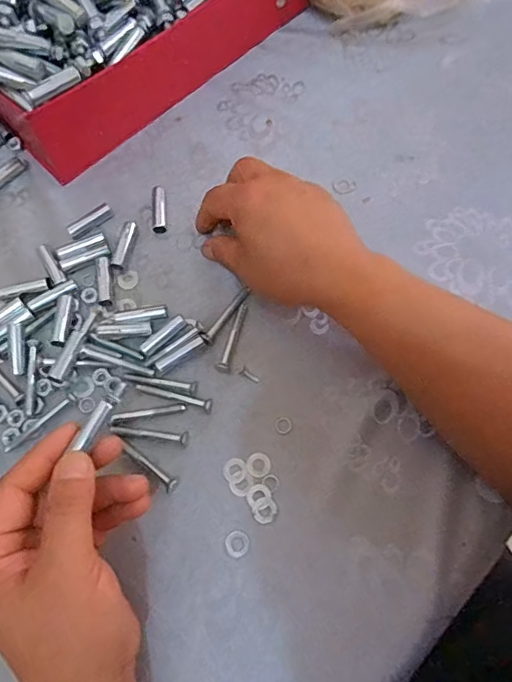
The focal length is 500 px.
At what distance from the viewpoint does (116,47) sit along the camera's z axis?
38.0 cm

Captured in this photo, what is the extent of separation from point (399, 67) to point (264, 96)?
129 millimetres

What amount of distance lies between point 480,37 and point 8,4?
410 millimetres

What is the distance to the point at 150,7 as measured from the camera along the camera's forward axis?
1.280ft

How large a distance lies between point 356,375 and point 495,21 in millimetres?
387

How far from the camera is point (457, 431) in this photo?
0.311m

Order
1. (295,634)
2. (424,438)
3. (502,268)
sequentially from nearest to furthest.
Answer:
(295,634) → (424,438) → (502,268)

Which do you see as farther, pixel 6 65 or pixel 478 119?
pixel 478 119

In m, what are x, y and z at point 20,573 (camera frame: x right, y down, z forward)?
(-0.113, 0.111, 0.240)

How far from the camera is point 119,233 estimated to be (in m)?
0.404

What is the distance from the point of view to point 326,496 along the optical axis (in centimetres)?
33.7

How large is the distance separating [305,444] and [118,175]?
10.78 inches

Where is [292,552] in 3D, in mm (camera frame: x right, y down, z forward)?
(24, 138, 327)

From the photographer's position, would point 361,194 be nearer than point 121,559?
No

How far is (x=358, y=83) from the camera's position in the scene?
0.459m

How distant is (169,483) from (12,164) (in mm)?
301

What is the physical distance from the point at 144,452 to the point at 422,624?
209mm

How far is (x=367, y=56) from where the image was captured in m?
0.471

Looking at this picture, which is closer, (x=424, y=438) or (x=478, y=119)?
(x=424, y=438)

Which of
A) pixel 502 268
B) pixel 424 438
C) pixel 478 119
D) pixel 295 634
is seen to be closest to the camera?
pixel 295 634

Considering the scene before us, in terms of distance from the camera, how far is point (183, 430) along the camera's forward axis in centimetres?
35.2

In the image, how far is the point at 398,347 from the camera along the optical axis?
1.019 ft

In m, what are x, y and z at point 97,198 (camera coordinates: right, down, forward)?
(-0.132, -0.119, 0.418)
